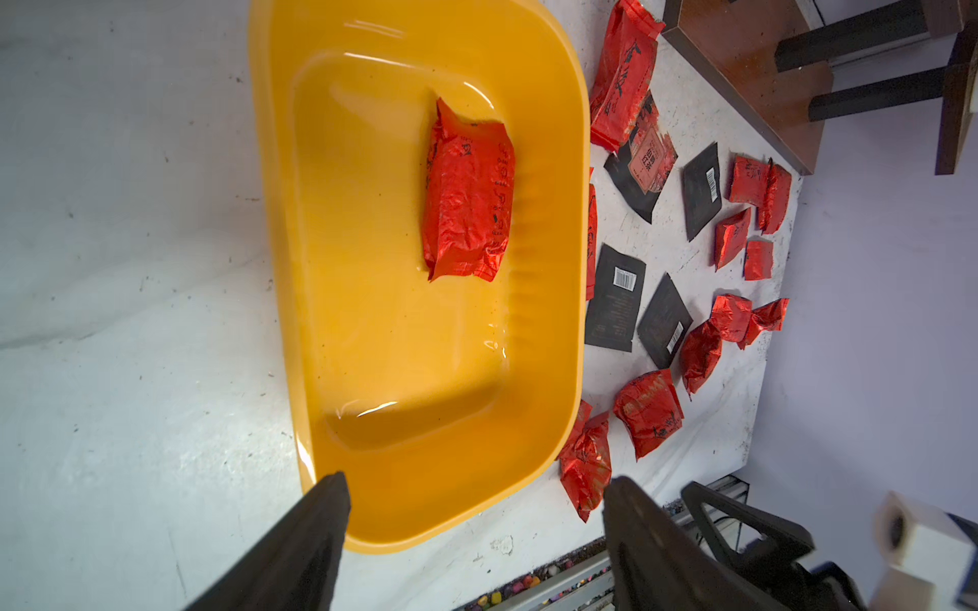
What distance along the pointing axis separates the jaws from the yellow box at (x=436, y=372)?
=> 12.6 cm.
Estimate how far the yellow box at (x=436, y=372) sits to the left or right of the gripper tips.
=> 3.0 cm to the left.
